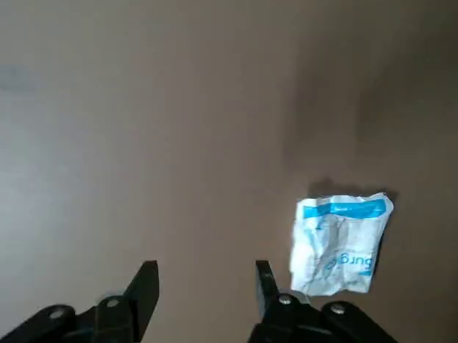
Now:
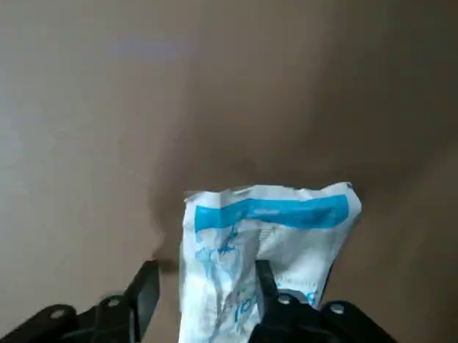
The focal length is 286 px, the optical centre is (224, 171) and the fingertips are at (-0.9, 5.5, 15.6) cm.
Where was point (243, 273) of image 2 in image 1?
[329, 243]
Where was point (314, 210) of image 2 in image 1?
[366, 208]
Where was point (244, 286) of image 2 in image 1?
[329, 252]
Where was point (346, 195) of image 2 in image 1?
[383, 199]
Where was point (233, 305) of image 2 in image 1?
[323, 263]
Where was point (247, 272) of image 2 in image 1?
[331, 243]
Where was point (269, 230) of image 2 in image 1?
[342, 220]
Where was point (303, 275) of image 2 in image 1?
[362, 246]
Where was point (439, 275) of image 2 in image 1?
out of view
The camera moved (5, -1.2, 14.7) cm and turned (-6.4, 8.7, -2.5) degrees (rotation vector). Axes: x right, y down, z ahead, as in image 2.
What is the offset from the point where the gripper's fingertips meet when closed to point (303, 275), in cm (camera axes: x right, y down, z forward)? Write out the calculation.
Same point in image 1: (362, 246)
Lens distortion: small
Without the rotation = (362, 246) rotated by (6.4, -8.7, 2.5) degrees = (307, 214)
Parallax in y = 214 − 275 = -61 px
Pixels from centre = 214 − 171 = 43 px
Depth = (focal length × move down − pixels from centre × move ahead) / parallax = (286 × (-1.2) − 43 × 14.7) / (-61) = (-343.2 − 632.1) / (-61) = -975.3 / (-61) = 16.0 cm
Right of the camera = (x − centre x) × depth / focal length = (303 − 224) × 16.0 / 286 = 4.4 cm
Down from the camera = (y − centre y) × depth / focal length = (275 − 171) × 16.0 / 286 = 5.8 cm
Offset = (right, down, depth) − fingertips = (4.4, 5.8, 16.0) − (-0.9, 5.5, 15.6) = (5.3, 0.3, 0.4) cm
Between the fingers? no
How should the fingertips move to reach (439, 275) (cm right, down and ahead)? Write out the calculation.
Same point in image 1: out of view, so can't triangulate
Estimated depth ≈ 20.4 cm
Right of the camera ≈ 15.5 cm
Down from the camera ≈ 7.5 cm
Offset = (right, down, depth) − fingertips = (15.5, 7.5, 20.4) − (-0.9, 5.5, 15.6) = (16.4, 2.0, 4.8) cm
Between the fingers? no
